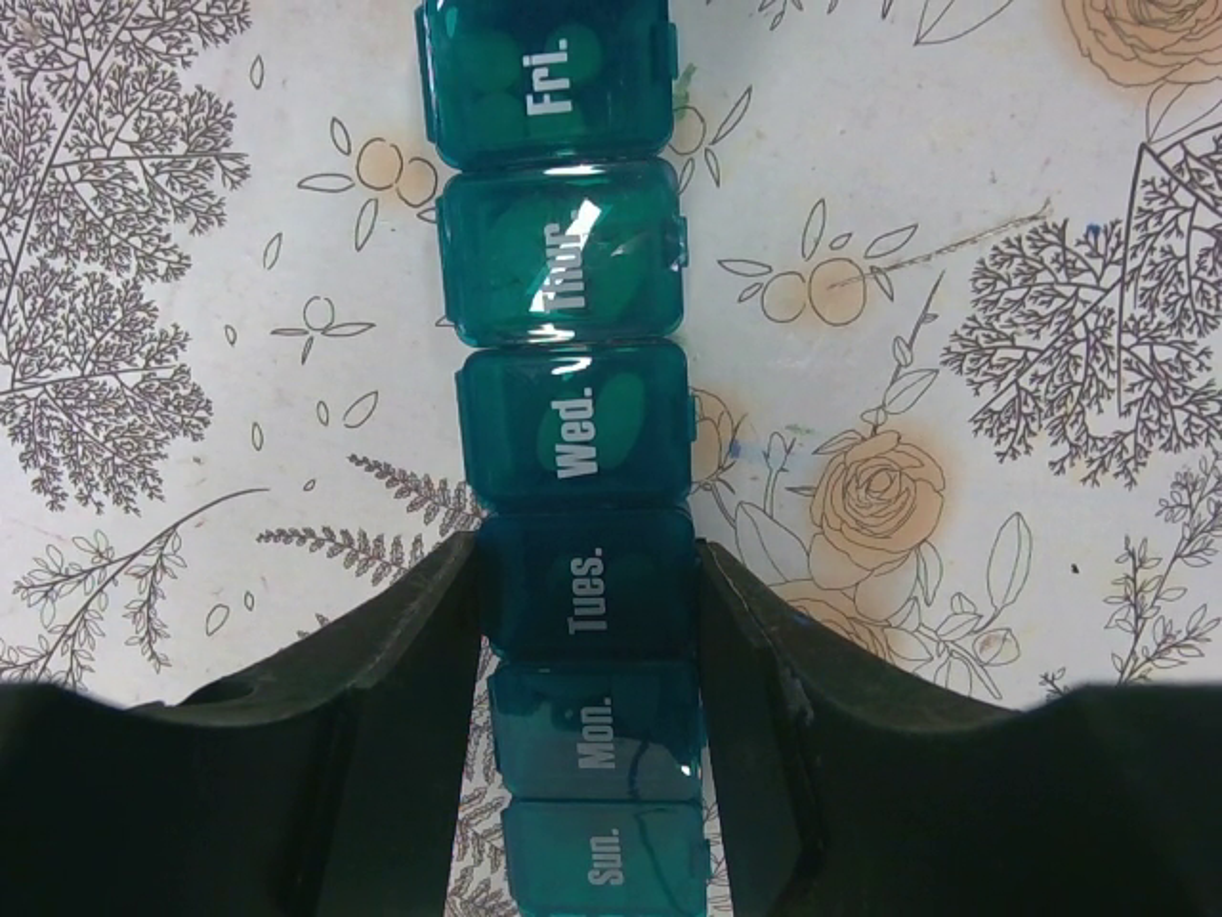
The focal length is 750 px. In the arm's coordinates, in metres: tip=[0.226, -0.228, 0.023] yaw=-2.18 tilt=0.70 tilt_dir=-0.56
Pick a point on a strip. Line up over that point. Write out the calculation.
Strip: at (571, 287)
Spot straight below the gripper: (589, 555)
Gap right in the picture ≈ -0.002 m
Gap up in the picture ≈ 0.051 m
Picture right, in the arm's axes = (cos(yaw), sin(yaw)) = (cos(-2.18), sin(-2.18)) = (-0.572, -0.820)
Picture up, in the arm's axes = (-sin(yaw), cos(yaw)) = (0.820, -0.572)
Move = gap right × picture right + gap up × picture up = -0.002 × (-0.572, -0.820) + 0.051 × (0.820, -0.572) = (0.043, -0.028) m
Goal = tip + move = (0.226, -0.228) + (0.043, -0.028) = (0.269, -0.256) m
Distance to move = √(0.043² + (-0.028)²) = 0.051 m
Lined up to begin with (within 0.02 m)? 0.051 ≥ 0.02, so no
